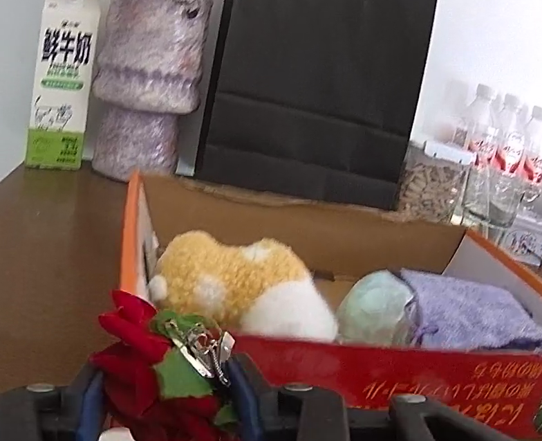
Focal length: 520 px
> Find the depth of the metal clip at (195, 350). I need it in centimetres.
13.0 centimetres.
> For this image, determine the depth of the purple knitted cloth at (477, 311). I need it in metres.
0.321 metres.
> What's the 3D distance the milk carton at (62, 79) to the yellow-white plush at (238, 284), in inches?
15.8 inches.
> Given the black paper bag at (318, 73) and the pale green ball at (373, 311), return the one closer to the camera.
The pale green ball.
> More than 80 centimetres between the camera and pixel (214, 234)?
No.
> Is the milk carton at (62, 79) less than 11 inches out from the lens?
No.
